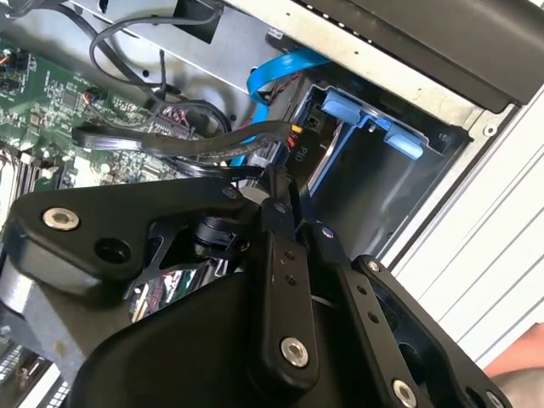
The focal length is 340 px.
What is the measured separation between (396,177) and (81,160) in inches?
10.67

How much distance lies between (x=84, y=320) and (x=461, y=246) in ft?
1.165

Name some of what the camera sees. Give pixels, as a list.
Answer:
- blue cable (279, 66)
- black flat cable (171, 140)

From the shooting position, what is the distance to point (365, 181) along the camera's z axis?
0.746 ft

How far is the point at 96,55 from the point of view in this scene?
279mm

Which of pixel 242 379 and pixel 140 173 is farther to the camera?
pixel 140 173

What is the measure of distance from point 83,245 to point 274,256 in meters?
0.045

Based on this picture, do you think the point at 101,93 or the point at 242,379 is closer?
the point at 242,379

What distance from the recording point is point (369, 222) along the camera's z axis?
19.8cm

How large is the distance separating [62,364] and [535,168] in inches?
14.54

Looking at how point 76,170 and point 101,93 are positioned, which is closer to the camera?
point 101,93

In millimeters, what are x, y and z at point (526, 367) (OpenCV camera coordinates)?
(368, 238, 480)

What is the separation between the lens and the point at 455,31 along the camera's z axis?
0.392ft

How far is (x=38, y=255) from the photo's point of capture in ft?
0.213

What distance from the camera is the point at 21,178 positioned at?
306 millimetres

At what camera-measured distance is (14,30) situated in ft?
0.900

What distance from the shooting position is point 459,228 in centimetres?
32.9

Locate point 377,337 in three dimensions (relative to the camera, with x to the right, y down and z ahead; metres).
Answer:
(0.025, 0.031, 0.077)
